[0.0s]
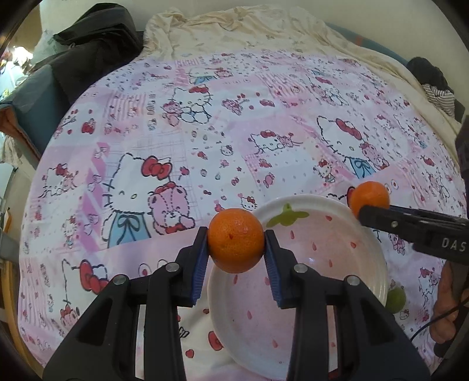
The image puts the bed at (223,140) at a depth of 0.249 m.
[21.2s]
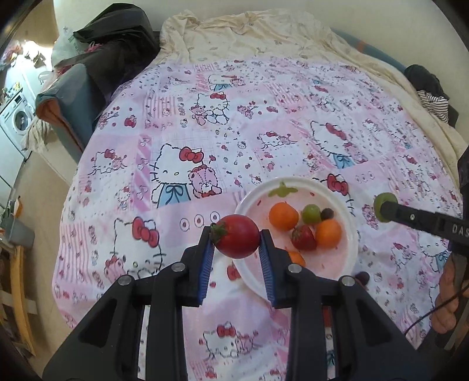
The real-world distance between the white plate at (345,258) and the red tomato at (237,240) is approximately 0.219 m.
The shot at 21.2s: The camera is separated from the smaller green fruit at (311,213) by 0.255 m.
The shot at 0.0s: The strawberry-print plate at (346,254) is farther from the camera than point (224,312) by 0.045 m.
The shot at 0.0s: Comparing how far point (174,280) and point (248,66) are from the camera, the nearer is point (174,280).
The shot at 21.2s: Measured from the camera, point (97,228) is 0.211 m away.
